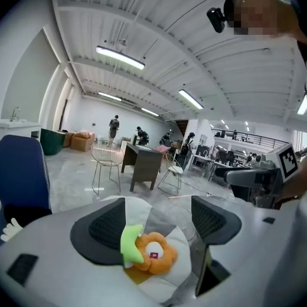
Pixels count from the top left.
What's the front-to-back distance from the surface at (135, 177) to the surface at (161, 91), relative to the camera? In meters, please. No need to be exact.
1.6 metres.
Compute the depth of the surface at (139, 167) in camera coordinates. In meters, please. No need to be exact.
1.4 metres.
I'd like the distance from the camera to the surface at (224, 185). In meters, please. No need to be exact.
2.7 metres.
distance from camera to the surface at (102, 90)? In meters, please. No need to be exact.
3.3 metres.
